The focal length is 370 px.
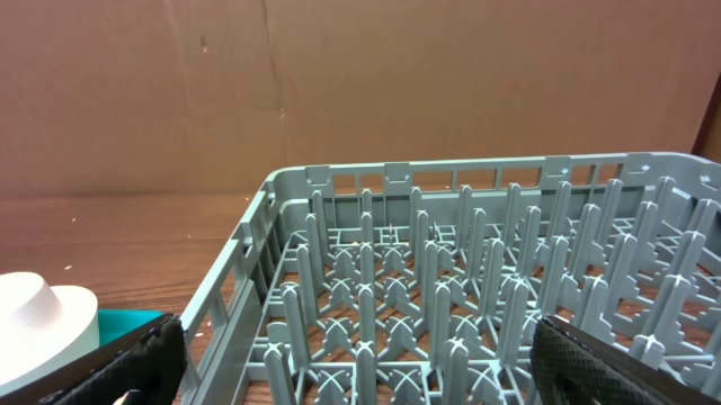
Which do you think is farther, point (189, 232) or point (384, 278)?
point (189, 232)

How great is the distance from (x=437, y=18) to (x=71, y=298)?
538mm

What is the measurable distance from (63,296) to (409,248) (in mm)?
343

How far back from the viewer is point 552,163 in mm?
420

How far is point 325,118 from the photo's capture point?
583mm

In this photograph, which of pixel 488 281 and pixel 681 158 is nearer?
pixel 488 281

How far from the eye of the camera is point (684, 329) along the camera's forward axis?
31.5 cm

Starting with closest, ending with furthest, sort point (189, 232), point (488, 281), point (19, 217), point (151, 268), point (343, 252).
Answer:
point (488, 281) < point (343, 252) < point (151, 268) < point (189, 232) < point (19, 217)

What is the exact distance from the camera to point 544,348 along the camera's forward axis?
89 mm

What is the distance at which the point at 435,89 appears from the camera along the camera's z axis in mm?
560

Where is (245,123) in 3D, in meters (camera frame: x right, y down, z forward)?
(-0.181, -0.126, 0.589)

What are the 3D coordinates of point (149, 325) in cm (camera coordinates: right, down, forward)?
(-4.8, 2.9, 8.3)

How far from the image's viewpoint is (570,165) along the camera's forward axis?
422 millimetres

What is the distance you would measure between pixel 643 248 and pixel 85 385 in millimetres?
463

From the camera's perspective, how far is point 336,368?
27.6 cm

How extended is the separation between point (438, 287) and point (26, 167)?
753 millimetres

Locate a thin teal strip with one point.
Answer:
(124, 324)

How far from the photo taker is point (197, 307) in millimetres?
227
